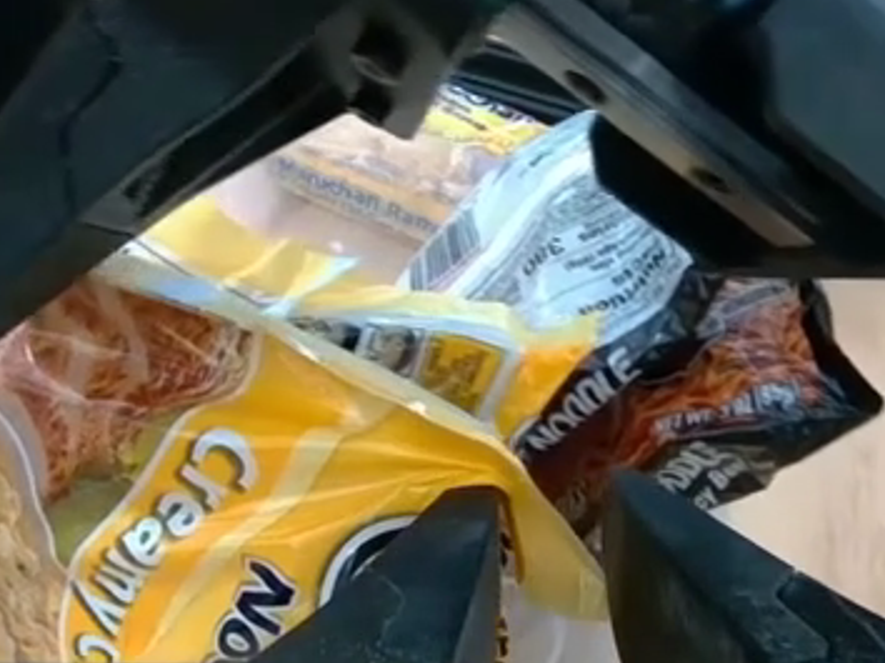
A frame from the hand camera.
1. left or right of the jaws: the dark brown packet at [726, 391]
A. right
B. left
A. right
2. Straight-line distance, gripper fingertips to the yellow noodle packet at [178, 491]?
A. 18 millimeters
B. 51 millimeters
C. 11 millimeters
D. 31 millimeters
B. 51 millimeters
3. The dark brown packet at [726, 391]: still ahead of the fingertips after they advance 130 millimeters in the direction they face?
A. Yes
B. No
B. No
